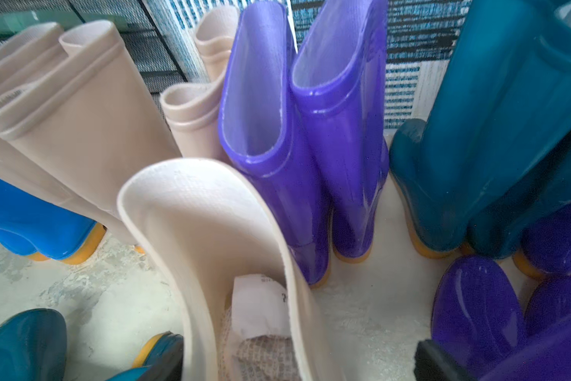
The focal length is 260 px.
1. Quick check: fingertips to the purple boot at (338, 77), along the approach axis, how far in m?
0.101 m or so.
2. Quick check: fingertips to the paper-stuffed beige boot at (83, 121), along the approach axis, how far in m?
0.183 m or so.
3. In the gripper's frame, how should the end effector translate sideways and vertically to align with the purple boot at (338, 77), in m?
The alignment correction needed for the purple boot at (338, 77) in the tool frame is 0.018 m right and 0.086 m up.
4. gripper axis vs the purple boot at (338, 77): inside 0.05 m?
no
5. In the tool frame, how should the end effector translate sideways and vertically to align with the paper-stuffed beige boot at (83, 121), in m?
The gripper should go 0.206 m left and 0.052 m up.
